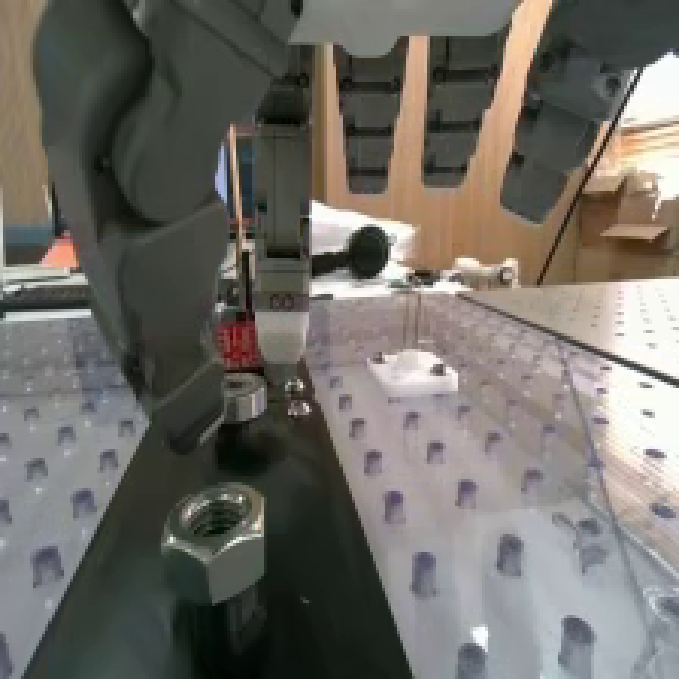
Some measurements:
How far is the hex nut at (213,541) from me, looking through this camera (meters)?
0.074 meters
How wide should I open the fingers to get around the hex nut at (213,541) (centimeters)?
1.8 centimeters
